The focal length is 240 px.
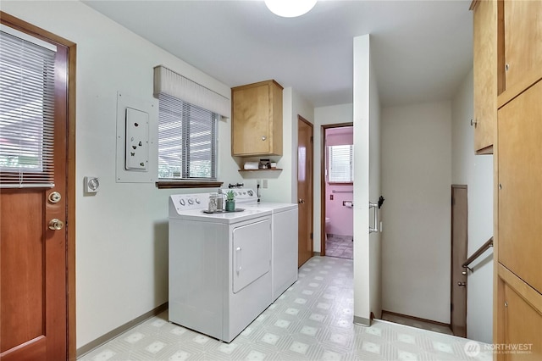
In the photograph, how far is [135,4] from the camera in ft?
5.56

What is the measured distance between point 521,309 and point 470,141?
2296 millimetres

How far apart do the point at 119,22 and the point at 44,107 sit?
0.89m

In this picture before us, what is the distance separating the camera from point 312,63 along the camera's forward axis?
2570mm

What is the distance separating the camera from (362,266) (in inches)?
80.4

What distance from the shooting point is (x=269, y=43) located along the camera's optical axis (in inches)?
85.9

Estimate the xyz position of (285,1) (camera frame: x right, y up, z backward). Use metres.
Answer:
(0.10, 1.16, -1.55)

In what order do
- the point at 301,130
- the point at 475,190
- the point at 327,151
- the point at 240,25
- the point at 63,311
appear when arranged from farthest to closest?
1. the point at 327,151
2. the point at 301,130
3. the point at 475,190
4. the point at 240,25
5. the point at 63,311

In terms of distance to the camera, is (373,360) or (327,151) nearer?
(373,360)

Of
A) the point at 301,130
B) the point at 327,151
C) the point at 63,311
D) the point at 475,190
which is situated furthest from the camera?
the point at 327,151

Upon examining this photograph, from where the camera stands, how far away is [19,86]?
141 cm

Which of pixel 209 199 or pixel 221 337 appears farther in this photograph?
pixel 209 199

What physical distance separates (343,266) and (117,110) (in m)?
3.28

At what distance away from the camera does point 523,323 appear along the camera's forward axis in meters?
0.96

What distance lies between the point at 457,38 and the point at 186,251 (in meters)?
2.93

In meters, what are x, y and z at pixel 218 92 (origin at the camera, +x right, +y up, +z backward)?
(-0.66, 1.09, -2.99)

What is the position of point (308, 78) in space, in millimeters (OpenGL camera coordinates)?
(463, 1254, -2949)

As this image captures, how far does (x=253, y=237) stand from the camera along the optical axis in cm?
206

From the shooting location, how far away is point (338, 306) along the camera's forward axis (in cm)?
232

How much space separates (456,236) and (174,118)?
3.94 m

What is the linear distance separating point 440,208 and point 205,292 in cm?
360

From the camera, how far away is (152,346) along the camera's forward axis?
173 centimetres

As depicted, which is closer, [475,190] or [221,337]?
[221,337]
